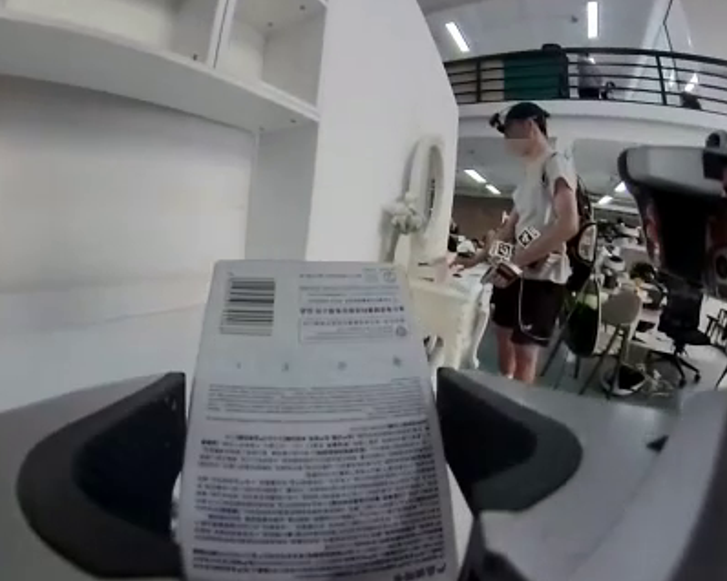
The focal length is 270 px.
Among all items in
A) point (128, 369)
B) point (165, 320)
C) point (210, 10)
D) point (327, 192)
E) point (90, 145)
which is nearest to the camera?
point (210, 10)

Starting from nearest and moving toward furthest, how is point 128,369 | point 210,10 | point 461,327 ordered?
1. point 210,10
2. point 128,369
3. point 461,327

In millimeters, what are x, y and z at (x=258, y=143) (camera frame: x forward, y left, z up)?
(678, 295, 424)

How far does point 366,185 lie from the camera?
1171mm

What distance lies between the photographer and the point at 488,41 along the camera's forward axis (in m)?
3.786

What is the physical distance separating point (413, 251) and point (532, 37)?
16.607 feet

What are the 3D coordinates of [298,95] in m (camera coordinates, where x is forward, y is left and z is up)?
(0.563, 0.147, 0.482)

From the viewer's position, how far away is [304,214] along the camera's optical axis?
641mm

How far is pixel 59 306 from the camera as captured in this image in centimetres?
37.2

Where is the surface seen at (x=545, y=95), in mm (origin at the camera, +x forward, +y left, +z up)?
(2901, -2573, 2436)

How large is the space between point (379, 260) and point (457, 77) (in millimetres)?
3877

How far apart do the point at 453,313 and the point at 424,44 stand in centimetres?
164.7

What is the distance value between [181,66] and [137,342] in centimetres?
58.7

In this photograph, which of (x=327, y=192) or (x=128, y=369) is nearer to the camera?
(x=128, y=369)

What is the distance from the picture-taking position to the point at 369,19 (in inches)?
35.05

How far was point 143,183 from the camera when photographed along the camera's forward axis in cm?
46.8

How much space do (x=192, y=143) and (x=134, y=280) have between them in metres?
0.376

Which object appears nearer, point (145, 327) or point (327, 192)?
point (145, 327)

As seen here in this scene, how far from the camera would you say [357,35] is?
33.71 inches

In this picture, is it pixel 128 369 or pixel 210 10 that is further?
pixel 128 369

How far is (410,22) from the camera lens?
3.848 feet

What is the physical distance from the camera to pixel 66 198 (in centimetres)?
33.8

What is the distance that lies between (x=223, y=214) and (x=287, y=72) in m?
0.436
